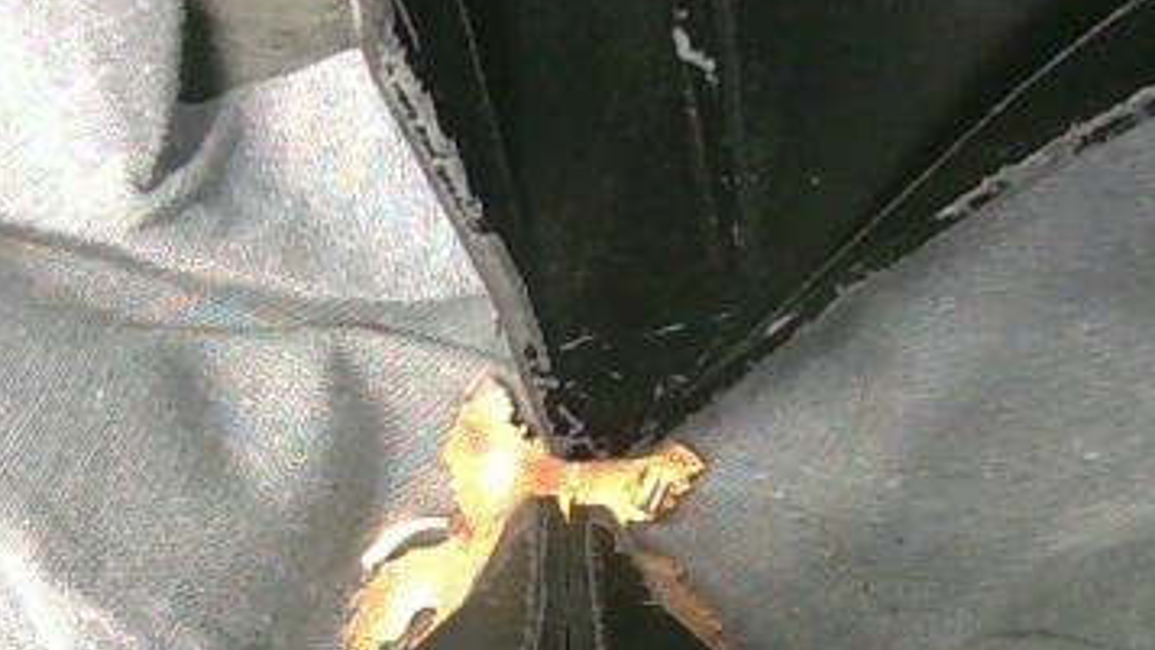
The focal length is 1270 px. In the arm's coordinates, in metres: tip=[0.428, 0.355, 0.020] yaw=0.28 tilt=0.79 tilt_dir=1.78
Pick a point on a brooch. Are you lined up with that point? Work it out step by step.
Brooch: at (464, 519)
Spot straight below the gripper: (562, 521)
Offset right in the image ~ -0.011 m
Offset up in the image ~ 0.001 m
Image right, in the arm's axes = (cos(yaw), sin(yaw)) = (cos(0.28), sin(0.28)) = (0.961, 0.276)
Image up, in the arm's axes = (-sin(yaw), cos(yaw)) = (-0.276, 0.961)
Move = offset right * image right + offset up * image up = -0.011 * (0.961, 0.276) + 0.001 * (-0.276, 0.961) = (-0.011, -0.002) m
Goal = tip + move = (0.428, 0.355) + (-0.011, -0.002) = (0.417, 0.353) m
Distance to move = sqrt((-0.011)**2 + (-0.002)**2) = 0.011 m
Lined up (within 0.02 m)? 0.011 < 0.02, so yes
